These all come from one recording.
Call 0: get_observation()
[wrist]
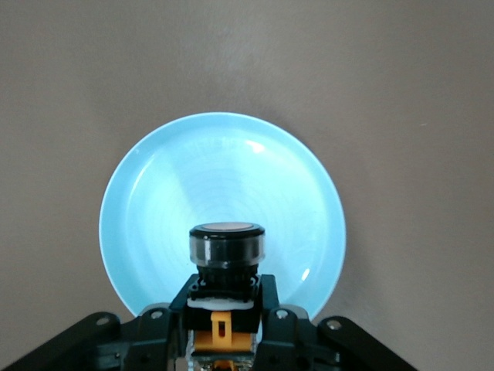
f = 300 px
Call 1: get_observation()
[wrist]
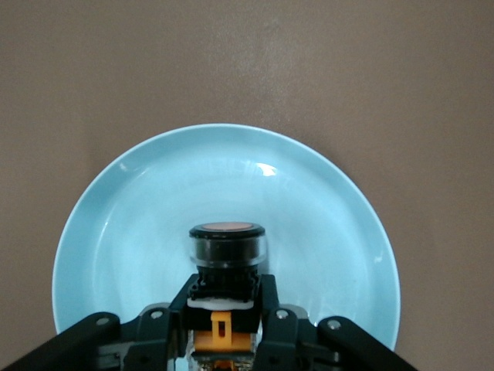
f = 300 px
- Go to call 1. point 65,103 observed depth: 181 millimetres.
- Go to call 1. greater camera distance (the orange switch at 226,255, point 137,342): The orange switch at 226,255.
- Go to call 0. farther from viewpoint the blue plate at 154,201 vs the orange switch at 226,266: The blue plate.
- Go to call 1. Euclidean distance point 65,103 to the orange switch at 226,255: 141 millimetres.
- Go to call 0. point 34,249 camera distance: 254 millimetres.
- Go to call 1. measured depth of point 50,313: 185 millimetres.
